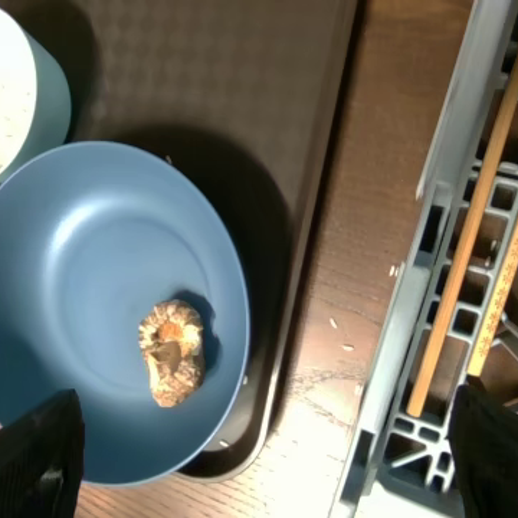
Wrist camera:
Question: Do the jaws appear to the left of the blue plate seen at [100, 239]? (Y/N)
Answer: N

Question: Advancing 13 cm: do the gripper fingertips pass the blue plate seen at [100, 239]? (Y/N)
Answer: N

